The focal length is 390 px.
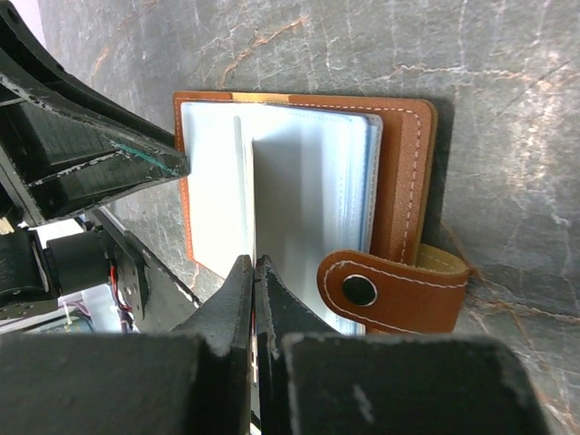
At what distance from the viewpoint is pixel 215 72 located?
7.61 inches

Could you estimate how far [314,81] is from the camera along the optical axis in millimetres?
143

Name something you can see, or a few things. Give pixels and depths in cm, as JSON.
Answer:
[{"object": "card", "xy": [249, 186], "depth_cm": 17.2}]

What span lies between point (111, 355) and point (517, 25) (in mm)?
105

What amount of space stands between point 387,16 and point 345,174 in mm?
47

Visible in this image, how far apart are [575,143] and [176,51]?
19.8 cm

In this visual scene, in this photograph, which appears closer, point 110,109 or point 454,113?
point 454,113

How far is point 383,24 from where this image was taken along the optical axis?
0.117 meters

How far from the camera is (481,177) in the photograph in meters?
0.106

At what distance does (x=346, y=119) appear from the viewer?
0.398ft

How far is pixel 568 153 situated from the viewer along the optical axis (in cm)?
9.0

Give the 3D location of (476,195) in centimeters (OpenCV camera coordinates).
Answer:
(4.9, -0.6, 10.8)

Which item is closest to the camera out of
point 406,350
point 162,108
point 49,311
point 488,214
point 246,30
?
point 406,350

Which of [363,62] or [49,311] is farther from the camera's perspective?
[49,311]

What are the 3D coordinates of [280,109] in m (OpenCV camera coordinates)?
(-0.004, -0.041, 0.147)

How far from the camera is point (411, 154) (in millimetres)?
112

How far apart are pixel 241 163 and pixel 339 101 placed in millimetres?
60

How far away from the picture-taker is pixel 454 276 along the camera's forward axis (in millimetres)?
103
